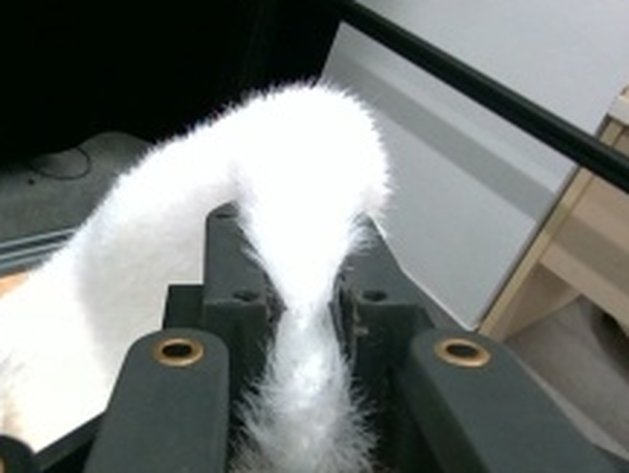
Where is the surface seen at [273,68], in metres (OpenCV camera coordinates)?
(-0.100, -0.404, 1.501)

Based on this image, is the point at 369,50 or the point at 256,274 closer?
the point at 256,274

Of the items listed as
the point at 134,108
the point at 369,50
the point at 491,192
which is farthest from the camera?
the point at 134,108

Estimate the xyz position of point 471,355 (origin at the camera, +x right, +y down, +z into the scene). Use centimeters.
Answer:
(1.7, 1.3, 7.5)

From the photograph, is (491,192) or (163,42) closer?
(491,192)

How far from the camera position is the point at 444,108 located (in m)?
1.50

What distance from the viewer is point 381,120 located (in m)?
1.64

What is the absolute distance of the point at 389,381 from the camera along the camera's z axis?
0.09m

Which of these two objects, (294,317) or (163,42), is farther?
(163,42)

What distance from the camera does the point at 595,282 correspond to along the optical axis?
1.39 metres

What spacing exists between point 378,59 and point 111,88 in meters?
0.72

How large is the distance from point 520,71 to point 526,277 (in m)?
0.46

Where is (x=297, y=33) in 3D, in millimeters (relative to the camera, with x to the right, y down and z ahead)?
(-42, -463, 1425)

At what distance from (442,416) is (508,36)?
1.40 m

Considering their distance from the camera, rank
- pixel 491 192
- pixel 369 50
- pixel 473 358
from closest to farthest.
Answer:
pixel 473 358 → pixel 491 192 → pixel 369 50

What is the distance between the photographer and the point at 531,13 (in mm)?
1295

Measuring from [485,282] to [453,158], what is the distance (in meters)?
0.30

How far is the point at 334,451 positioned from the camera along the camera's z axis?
0.279 feet

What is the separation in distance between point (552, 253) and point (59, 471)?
58.16 inches

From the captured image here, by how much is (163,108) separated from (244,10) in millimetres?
522

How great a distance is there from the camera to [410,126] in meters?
1.59

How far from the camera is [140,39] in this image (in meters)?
1.61

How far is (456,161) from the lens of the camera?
1.52 m
